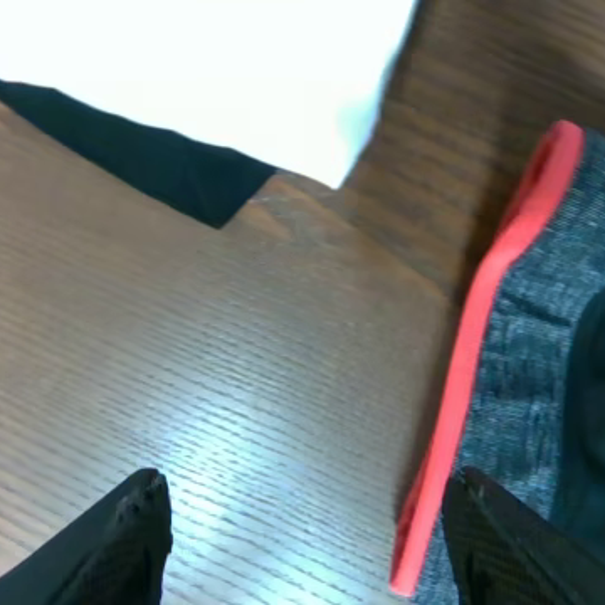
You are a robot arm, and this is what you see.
[request] I need the distance from the fingertips to the red strip at (557, 160). Measure in cm. Answer in JSON.
[reply] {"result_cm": 14}
[request] Figure out the three-component gripper-frame offset to the black fabric at (200, 177). Measure in cm. Answer in JSON. Positive means left and down and forward.
[reply] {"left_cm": 4, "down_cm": -2, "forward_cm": 16}
